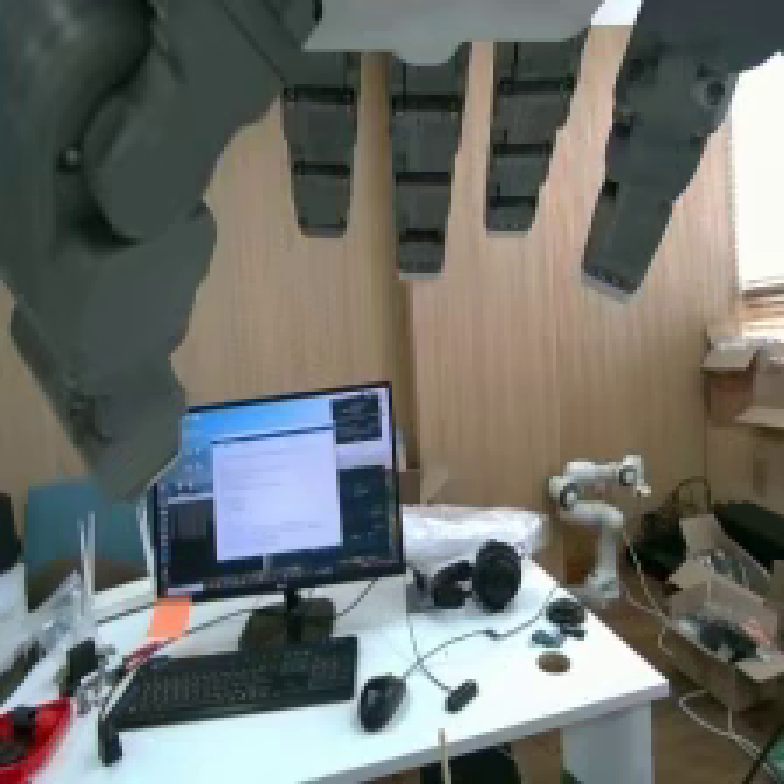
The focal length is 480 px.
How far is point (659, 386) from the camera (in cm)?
303.0
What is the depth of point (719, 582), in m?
2.077
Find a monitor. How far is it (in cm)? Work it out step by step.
Pixel: (281, 498)
Edges: (152, 520), (396, 501)
Span in the image = √((396 - 152)² + (520 - 501)²) = 245 px
Real span ≈ 54.2 cm
Distance = focal length × real span / span in the image = 480 × 54.2 / 245 = 106.2 cm
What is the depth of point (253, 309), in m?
2.668
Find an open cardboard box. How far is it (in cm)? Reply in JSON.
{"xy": [705, 537], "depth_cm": 242.0}
